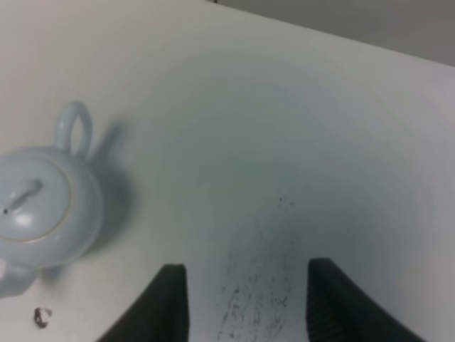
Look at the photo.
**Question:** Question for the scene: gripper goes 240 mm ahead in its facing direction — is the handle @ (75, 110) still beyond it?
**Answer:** No

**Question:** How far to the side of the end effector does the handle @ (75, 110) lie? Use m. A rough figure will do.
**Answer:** Roughly 0.10 m left.

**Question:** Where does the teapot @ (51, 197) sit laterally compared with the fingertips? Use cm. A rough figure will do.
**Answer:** Around 10 cm left.

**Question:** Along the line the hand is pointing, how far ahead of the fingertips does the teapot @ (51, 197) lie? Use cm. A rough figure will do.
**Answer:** The teapot @ (51, 197) is 11 cm ahead.

